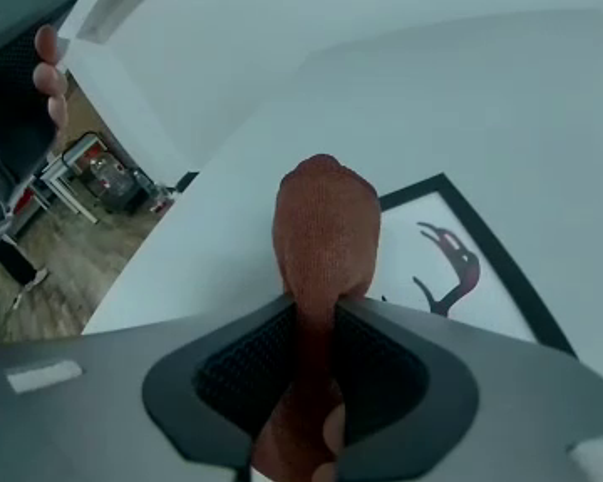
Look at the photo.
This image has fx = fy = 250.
distance the surface at x=240, y=295 to the surface at x=121, y=191:
2.476 m
distance the surface at x=159, y=46 to the surface at x=411, y=104:
1.437 m
distance the surface at x=427, y=22 to the surface at x=96, y=81:
1.929 m
depth reading for the surface at x=96, y=81:
1.199 m
camera distance the surface at x=159, y=46 minus the surface at x=240, y=295:
0.778 m
the surface at x=427, y=22 or the surface at x=411, y=104 farther away:
the surface at x=427, y=22
